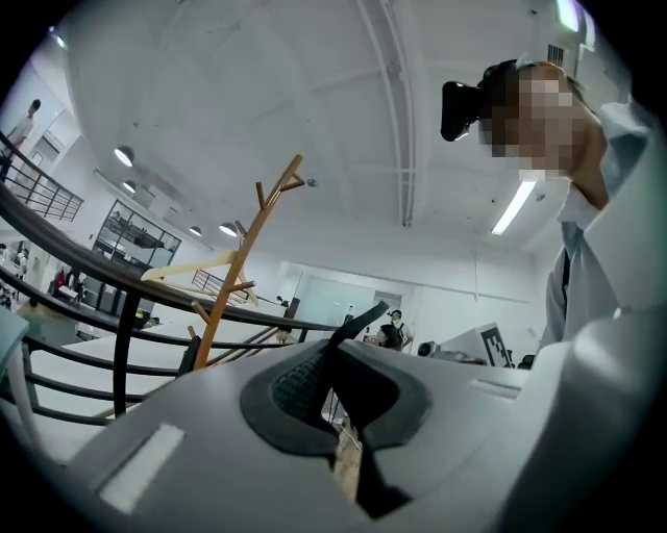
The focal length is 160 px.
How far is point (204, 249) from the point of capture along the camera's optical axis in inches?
216.19

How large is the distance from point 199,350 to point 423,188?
3.050 m

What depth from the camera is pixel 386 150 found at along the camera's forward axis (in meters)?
2.013

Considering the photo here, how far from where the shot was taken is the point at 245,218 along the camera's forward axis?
4.494 meters

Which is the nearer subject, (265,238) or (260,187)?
(260,187)

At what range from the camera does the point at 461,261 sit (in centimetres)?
252.3

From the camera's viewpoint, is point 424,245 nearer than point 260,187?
No

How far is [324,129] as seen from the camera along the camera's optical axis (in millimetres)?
1958

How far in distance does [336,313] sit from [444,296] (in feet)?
9.767

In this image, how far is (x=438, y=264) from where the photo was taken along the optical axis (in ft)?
8.776

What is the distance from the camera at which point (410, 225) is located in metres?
3.163

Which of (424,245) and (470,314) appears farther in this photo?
(424,245)

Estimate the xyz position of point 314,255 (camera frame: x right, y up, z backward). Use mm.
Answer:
(-377, 202, -3725)

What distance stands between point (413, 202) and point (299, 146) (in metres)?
2.263

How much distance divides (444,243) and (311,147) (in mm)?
3115

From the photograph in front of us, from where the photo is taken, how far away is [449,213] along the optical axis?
8.372 ft

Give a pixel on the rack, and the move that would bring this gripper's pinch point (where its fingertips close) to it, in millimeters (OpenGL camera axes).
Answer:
(235,277), offset (-290, 13, -317)

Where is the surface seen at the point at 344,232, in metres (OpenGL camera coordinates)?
(0.340, 0.742, -3.654)
